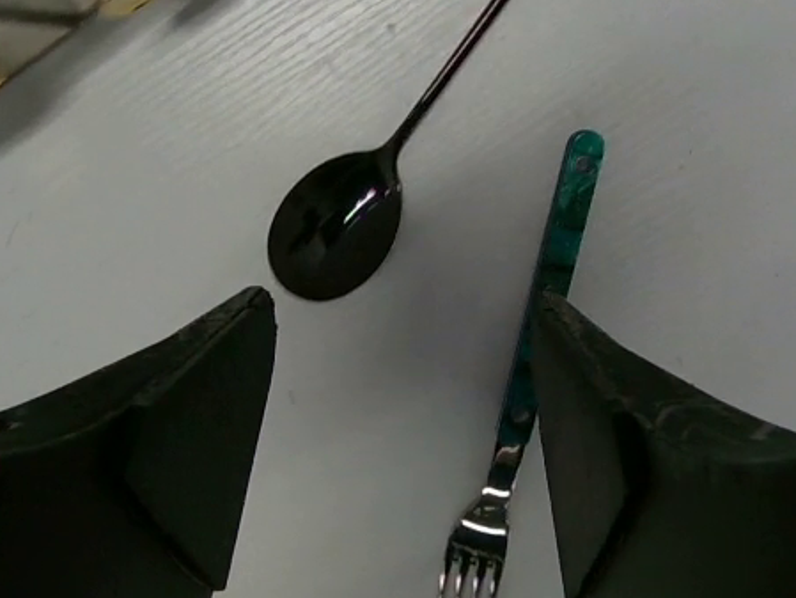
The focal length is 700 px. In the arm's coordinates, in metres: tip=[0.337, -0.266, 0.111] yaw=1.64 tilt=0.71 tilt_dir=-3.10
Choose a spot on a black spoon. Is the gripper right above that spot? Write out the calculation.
Black spoon: at (334, 229)
Spot straight below the gripper: (406, 224)
Offset right in the image ≈ -0.024 m
Offset up in the image ≈ 0.002 m
Image right, in the arm's axes = (cos(yaw), sin(yaw)) = (cos(1.64), sin(1.64)) = (-0.069, 0.998)
Image up, in the arm's axes = (-sin(yaw), cos(yaw)) = (-0.998, -0.069)
Move = offset right × image right + offset up × image up = -0.024 × (-0.069, 0.998) + 0.002 × (-0.998, -0.069) = (0.000, -0.024) m
Target = tip + move = (0.337, -0.266) + (0.000, -0.024) = (0.337, -0.290) m
Length of the move = √(0.000² + (-0.024)²) = 0.024 m
Lined up (within 0.02 m)? 0.024 ≥ 0.02, so no
